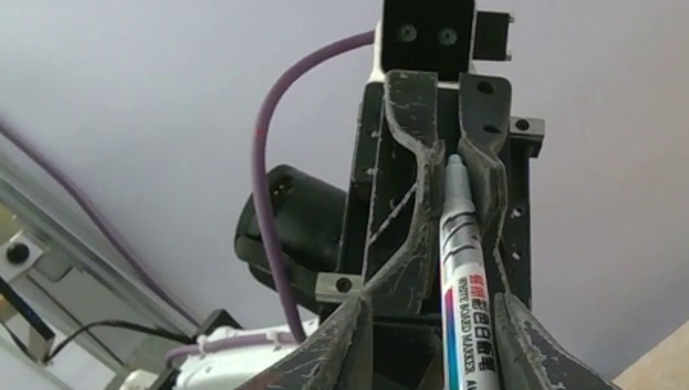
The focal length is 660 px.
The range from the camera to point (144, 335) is 84.5 cm.
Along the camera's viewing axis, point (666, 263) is 72.3 cm out.
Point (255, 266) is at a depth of 36.0 cm.
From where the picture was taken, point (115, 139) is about 79.2 cm away.
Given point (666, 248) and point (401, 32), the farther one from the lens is point (666, 248).
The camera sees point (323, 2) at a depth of 70.2 cm.
